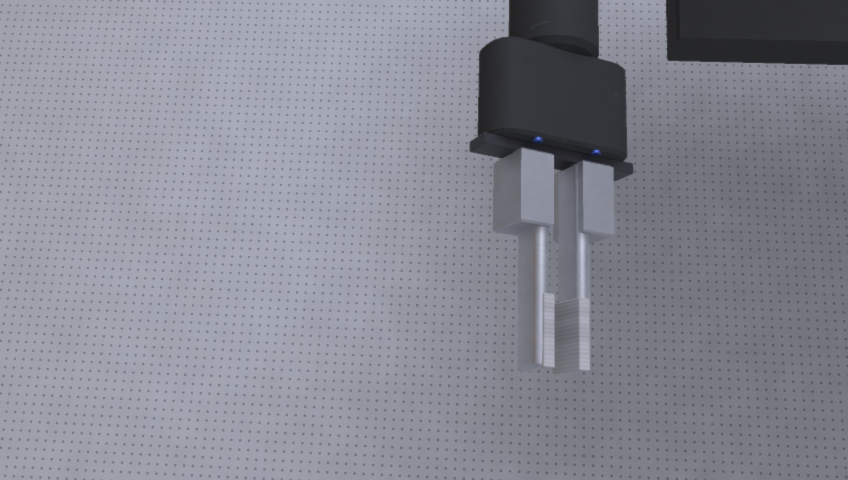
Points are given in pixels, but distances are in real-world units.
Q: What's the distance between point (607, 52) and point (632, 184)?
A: About 18.8cm, straight-line.
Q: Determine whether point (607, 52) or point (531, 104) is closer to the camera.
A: Should be point (531, 104).
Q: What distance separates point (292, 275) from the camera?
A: Point (292, 275) sits about 117.2cm away.
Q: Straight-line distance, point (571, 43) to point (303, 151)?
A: My estimate is 79.6cm.
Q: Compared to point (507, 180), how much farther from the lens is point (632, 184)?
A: About 74.1cm further away.
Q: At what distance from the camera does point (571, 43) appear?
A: Maybe 45.4cm.
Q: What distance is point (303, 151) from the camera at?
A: 121.5cm or so.
